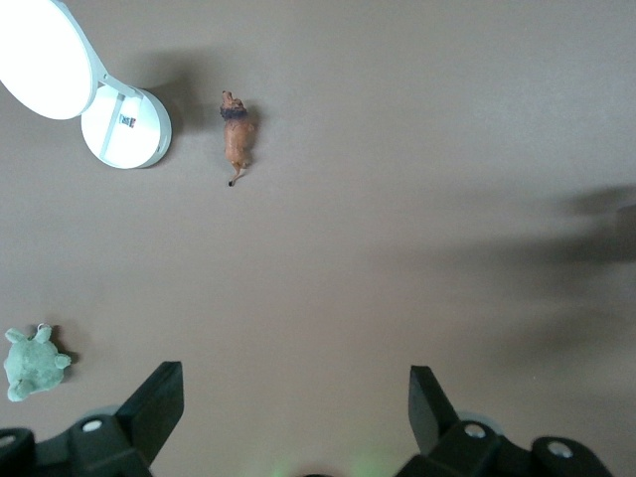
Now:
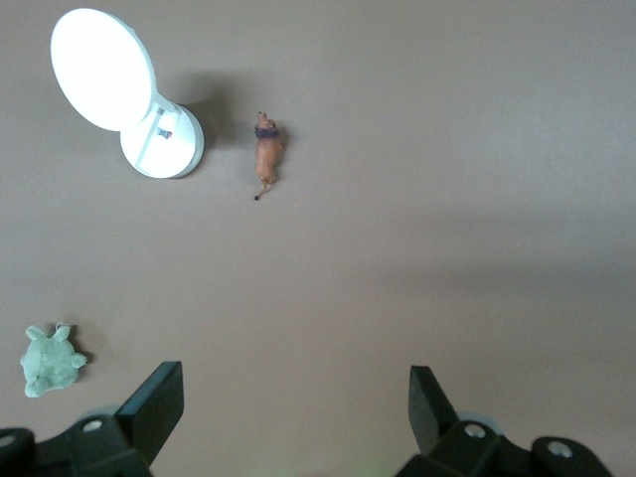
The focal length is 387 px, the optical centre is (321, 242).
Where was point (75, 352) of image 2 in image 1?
[58, 353]
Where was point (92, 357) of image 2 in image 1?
[77, 357]
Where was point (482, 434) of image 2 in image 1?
on the gripper
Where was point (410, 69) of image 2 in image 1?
[385, 34]
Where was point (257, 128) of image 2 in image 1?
[222, 109]
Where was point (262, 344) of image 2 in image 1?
[248, 335]
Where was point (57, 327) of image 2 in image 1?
[38, 328]
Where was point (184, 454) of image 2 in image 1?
[178, 449]
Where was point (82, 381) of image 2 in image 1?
[69, 381]
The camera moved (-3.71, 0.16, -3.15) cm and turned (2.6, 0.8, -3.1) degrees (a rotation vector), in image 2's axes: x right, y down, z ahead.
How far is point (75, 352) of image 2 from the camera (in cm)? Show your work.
In image 1: (58, 353)
Lens distortion: small
With the camera's turn undone = (58, 353) rotated by (-2.6, -0.8, 3.1) degrees = (40, 358)
Shift in x = 40 - 75 = -35 px
Pixels from centre = 40 - 321 = -281 px
Depth = (focal length * move right - pixels from centre * move ahead) / shift = (387 * (-3.71) - (-281) * (-3.15)) / (-35) = (-1435.77 - 885.15) / (-35) = -2320.92 / (-35) = 66.3 cm
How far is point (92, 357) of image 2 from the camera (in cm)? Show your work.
In image 1: (77, 357)
Lens distortion: small
With the camera's turn undone = (77, 357) rotated by (-2.6, -0.8, 3.1) degrees = (59, 364)
Shift in x = 59 - 92 = -33 px
Pixels from centre = 59 - 321 = -262 px
Depth = (focal length * move right - pixels from centre * move ahead) / shift = (387 * (-3.71) - (-262) * (-3.15)) / (-33) = (-1435.77 - 825.3) / (-33) = -2261.07 / (-33) = 68.5 cm
